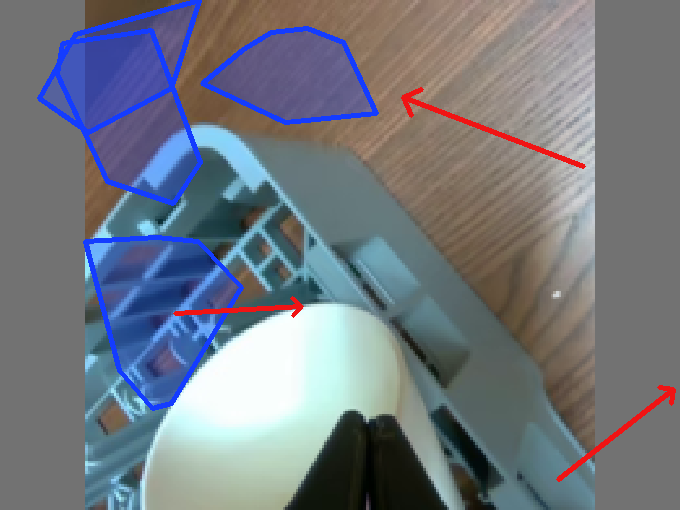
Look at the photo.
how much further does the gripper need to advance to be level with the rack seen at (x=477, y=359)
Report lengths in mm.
81 mm.
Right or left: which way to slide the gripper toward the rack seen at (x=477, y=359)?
Right.
